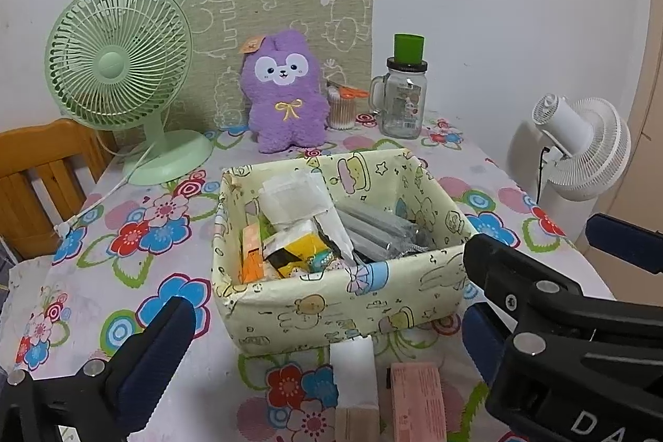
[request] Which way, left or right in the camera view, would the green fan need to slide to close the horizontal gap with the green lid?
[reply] Right.
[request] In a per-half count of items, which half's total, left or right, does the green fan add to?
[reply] Left.
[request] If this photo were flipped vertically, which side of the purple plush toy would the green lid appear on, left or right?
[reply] Right.
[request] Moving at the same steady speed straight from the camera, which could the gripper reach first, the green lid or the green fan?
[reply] The green fan.
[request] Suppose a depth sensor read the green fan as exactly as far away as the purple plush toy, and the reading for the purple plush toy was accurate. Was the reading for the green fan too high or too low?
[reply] Too high.
